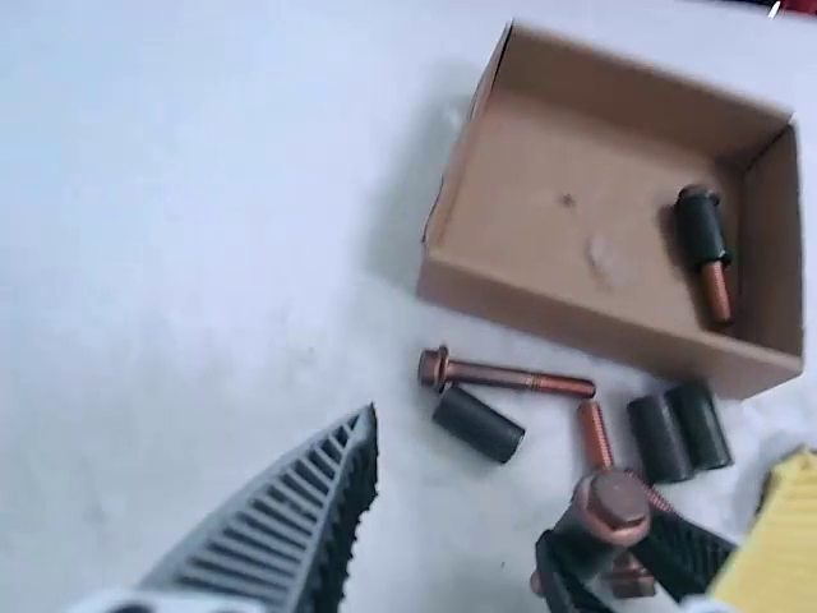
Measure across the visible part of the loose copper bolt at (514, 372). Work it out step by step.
Real size: about 7.4 cm
Edge pixels: (419, 365), (587, 378)
Size in pixels = sqrt((587 - 419)^2 + (378 - 365)^2) = 169 px
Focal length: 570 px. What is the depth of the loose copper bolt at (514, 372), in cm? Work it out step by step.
Depth = focal length * real size / size in pixels = 570 * 7.4 / 169 = 25.0 cm
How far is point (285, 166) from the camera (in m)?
0.298
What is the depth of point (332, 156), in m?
0.305
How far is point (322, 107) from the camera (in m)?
0.323
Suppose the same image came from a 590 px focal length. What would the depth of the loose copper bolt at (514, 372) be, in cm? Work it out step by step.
Depth = focal length * real size / size in pixels = 590 * 7.4 / 169 = 25.8 cm
